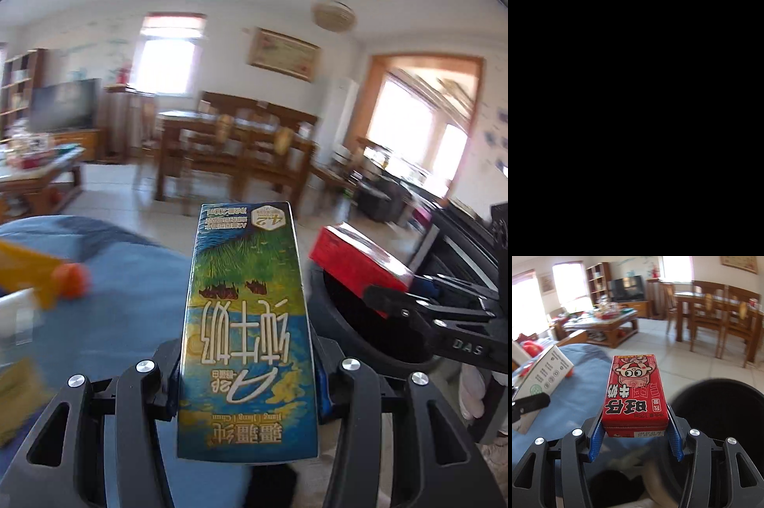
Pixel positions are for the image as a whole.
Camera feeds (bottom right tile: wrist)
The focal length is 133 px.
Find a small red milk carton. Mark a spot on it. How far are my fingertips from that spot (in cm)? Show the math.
Where the fingertips would meet: pixel (634, 412), depth ≈ 12.9 cm
Small red milk carton: pixel (635, 395), depth ≈ 10.3 cm
Ahead = object depth - fingertip depth = 10.3 - 12.9 = -2.6 cm
Right of the fingertips ≈ 0.0 cm
Down from the fingertips ≈ -2.2 cm
Straight-line distance = √(ahead² + right² + down²) = √((-2.6)² + 0.0² + (-2.2)²) = 3.4 cm
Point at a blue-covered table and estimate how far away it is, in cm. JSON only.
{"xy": [573, 399], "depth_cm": 27.9}
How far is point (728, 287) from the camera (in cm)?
91.9
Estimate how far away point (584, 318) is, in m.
2.33
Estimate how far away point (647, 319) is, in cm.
318.1
